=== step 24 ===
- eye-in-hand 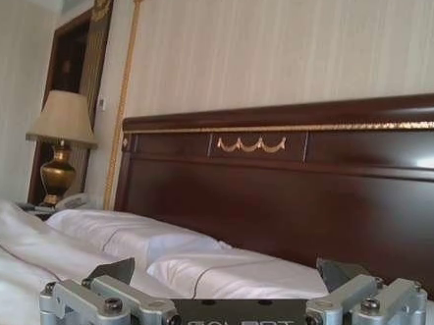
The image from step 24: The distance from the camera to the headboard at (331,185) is 47.1 inches.
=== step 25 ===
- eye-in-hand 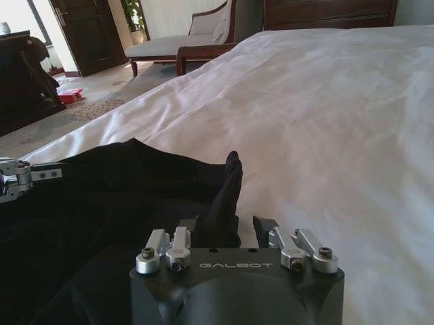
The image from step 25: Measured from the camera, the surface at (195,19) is 136.7 inches away.
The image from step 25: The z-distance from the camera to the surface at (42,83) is 113.2 inches.
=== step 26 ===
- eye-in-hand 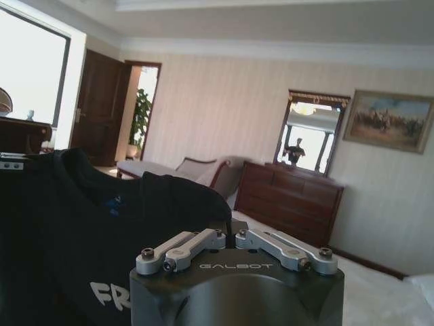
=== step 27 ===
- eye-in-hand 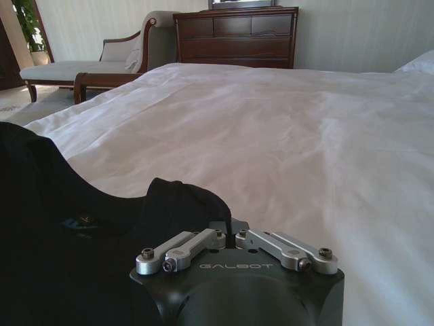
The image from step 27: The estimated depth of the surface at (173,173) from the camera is 14.6 inches.
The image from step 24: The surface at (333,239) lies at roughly 45.9 inches from the camera.
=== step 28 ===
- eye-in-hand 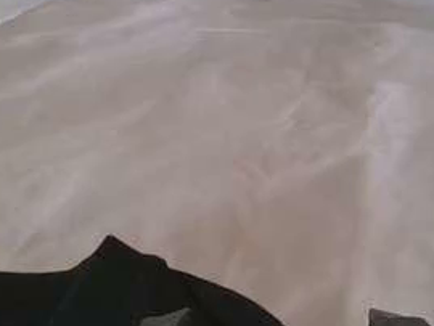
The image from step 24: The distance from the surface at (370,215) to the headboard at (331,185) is 6.1 inches.
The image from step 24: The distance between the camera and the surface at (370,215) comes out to 43.0 inches.
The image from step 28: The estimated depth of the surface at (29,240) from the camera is 12.7 inches.
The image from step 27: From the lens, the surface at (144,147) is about 17.8 inches away.
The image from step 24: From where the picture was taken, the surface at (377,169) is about 43.2 inches away.
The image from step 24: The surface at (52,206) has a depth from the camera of 91.3 inches.
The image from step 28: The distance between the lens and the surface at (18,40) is 24.3 inches.
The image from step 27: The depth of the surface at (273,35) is 92.3 inches.
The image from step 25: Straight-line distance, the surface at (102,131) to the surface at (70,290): 17.9 inches.
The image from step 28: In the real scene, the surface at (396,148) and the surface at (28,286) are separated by 9.9 inches, point to point.
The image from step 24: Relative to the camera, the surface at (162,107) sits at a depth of 79.7 inches.
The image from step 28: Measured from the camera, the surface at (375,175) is 15.1 inches away.
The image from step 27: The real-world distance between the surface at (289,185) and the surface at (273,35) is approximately 93.3 inches.
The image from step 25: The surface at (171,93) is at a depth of 30.3 inches.
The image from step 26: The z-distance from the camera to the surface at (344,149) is 124.0 inches.
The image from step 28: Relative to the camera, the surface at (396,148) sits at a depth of 16.3 inches.
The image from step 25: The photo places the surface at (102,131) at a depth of 23.5 inches.
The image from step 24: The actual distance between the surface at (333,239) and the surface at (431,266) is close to 11.0 inches.
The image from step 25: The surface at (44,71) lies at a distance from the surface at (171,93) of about 111.7 inches.
